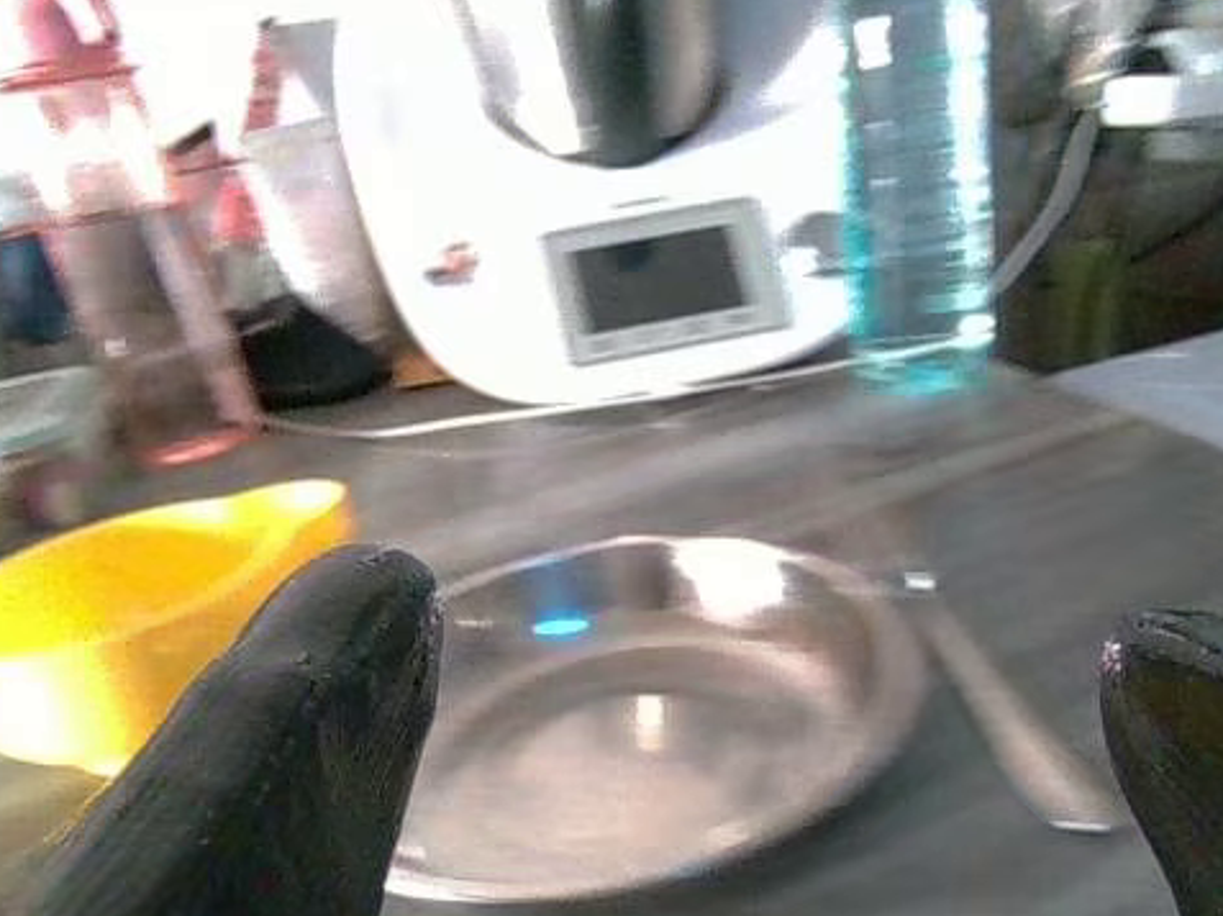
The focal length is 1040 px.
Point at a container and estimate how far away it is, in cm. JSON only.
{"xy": [914, 19], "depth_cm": 46.4}
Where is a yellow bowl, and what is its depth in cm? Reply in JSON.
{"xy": [60, 650], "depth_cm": 27.1}
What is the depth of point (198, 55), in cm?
65.4
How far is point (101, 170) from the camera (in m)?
0.55
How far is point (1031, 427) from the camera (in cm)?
48.2
